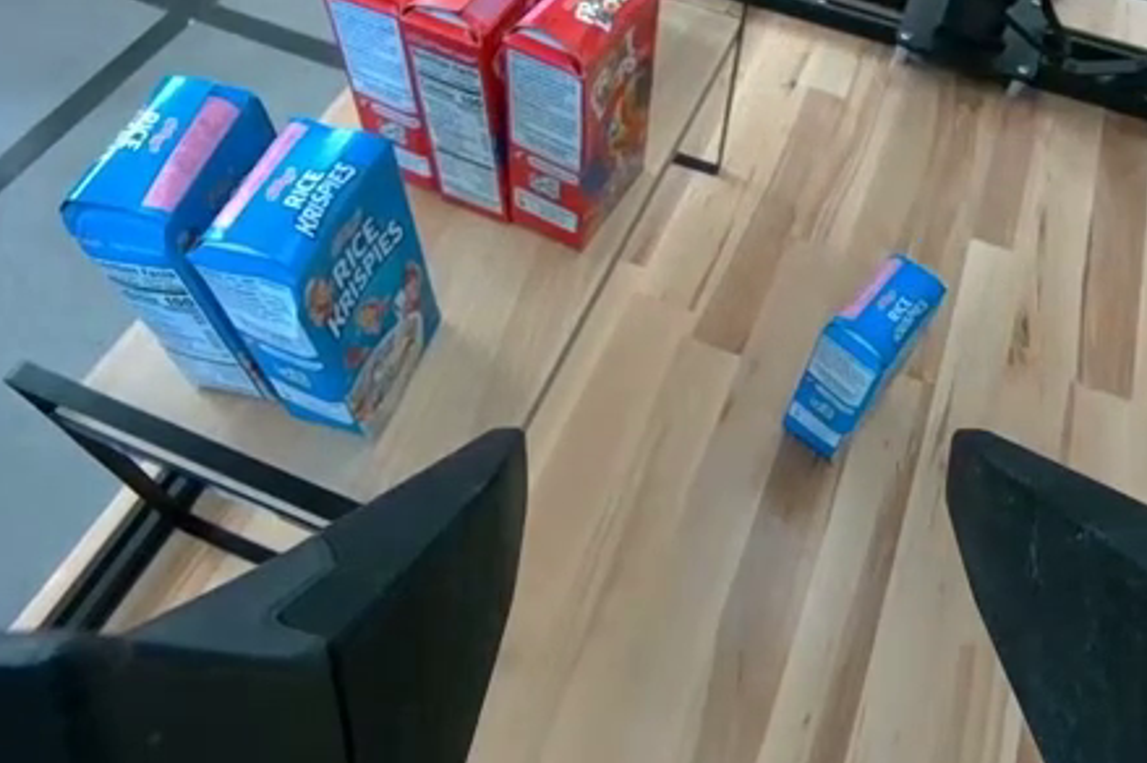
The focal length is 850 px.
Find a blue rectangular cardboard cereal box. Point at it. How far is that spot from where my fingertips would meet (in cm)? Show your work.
Where the fingertips would meet: pixel (750, 471), depth ≈ 11.0 cm
Blue rectangular cardboard cereal box: pixel (139, 207), depth ≈ 29.0 cm
Ahead = object depth − fingertip depth = 29.0 − 11.0 = 18.0 cm
Right of the fingertips ≈ -19.4 cm
Down from the fingertips ≈ -5.9 cm
Straight-line distance = √(ahead² + right² + down²) = √(18.0² + (-19.4)² + (-5.9)²) = 27.1 cm
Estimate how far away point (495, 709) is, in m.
0.46
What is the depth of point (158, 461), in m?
0.35
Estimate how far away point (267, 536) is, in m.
0.50
